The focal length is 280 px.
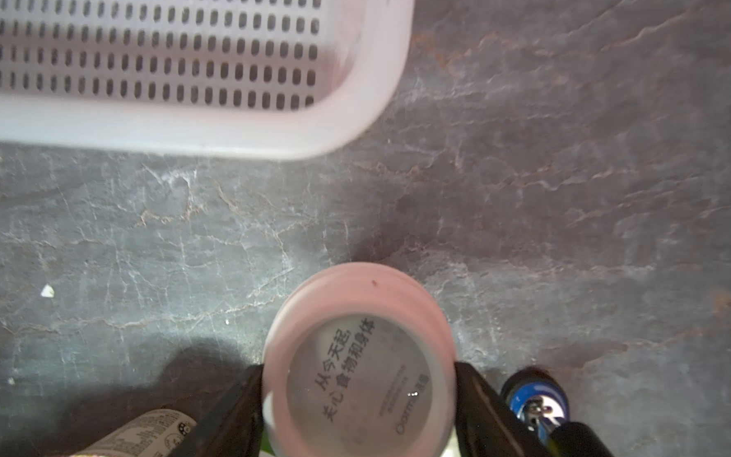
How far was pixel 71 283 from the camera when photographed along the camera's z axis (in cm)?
18.4

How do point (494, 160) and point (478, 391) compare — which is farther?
point (494, 160)

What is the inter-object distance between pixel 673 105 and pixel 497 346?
0.19 metres

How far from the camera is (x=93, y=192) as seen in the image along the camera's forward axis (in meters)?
0.18

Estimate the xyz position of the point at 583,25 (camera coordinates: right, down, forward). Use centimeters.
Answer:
(14.4, -12.6, 18.7)

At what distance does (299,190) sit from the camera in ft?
0.61

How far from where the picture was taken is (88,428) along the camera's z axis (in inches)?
7.30

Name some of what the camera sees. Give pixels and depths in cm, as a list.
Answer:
- basket (179,123): 8.1 cm

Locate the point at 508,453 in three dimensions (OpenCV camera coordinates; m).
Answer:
(0.031, 0.046, 0.063)

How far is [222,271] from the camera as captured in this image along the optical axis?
0.19 metres

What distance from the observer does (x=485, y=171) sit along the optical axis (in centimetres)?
18.8

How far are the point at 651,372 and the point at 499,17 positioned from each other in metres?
0.24

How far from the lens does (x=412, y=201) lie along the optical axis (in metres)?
0.19

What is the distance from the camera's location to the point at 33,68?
176mm

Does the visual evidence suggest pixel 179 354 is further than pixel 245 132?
Yes

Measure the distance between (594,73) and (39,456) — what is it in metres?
0.45

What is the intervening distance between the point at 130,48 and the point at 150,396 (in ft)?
0.72
